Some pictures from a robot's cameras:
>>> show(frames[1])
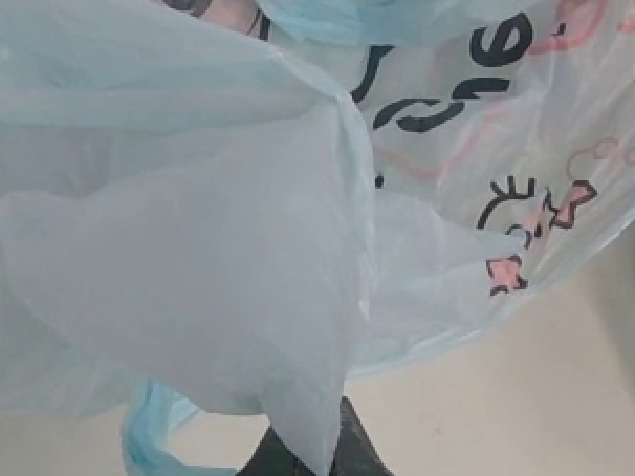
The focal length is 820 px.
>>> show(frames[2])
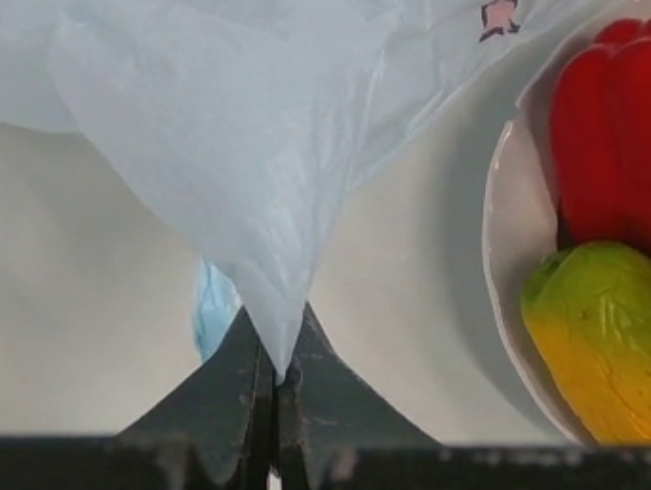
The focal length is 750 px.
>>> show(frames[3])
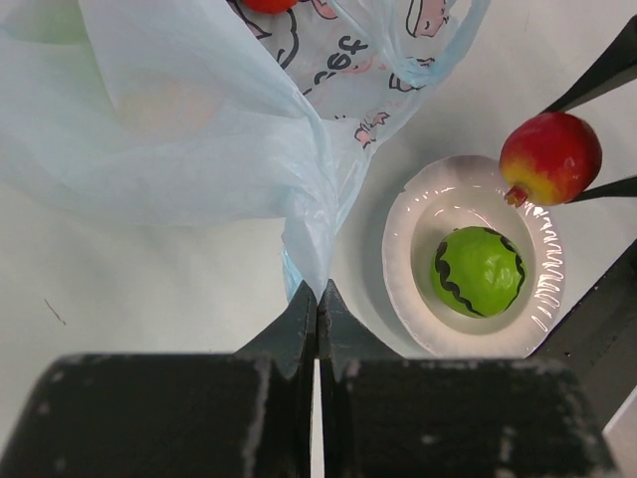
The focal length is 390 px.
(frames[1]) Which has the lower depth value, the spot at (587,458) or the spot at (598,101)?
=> The spot at (598,101).
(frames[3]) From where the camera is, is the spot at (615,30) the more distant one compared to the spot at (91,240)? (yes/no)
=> Yes.
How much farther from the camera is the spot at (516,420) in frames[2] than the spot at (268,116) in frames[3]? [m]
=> 0.141 m.
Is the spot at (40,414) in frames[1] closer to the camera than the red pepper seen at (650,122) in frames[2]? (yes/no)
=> No.
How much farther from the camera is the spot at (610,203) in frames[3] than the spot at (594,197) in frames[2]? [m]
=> 0.224 m.
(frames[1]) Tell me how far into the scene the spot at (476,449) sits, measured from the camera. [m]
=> 0.329 m.
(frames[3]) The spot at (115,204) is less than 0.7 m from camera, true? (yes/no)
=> Yes.
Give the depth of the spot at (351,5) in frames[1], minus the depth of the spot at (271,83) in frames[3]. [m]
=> 0.145 m.
